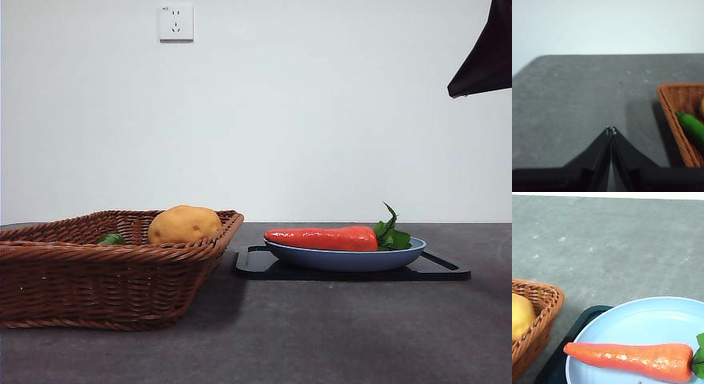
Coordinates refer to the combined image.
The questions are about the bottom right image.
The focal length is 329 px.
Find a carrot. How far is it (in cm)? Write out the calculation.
Location: (631, 360)
Opposite edges: (582, 361), (690, 362)
Span in the image = sqrt((690 - 582)^2 + (362 - 361)^2) = 108 px
Real span ≈ 11.7 cm
Depth = focal length * real span / span in the image = 329 * 11.7 / 108 = 35.6 cm
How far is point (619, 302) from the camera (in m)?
0.48
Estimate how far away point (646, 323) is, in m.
0.43
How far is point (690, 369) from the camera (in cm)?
33.6
